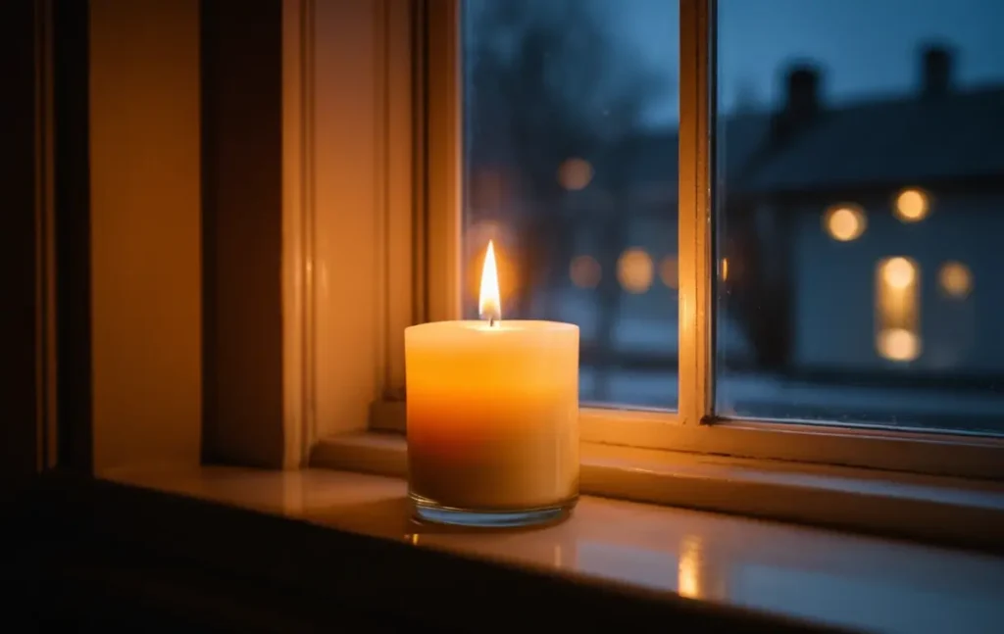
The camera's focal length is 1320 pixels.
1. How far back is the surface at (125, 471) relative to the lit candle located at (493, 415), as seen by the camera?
11.1 cm
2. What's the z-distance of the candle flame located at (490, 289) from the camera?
60.6 cm
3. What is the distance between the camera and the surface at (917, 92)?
67.3 cm
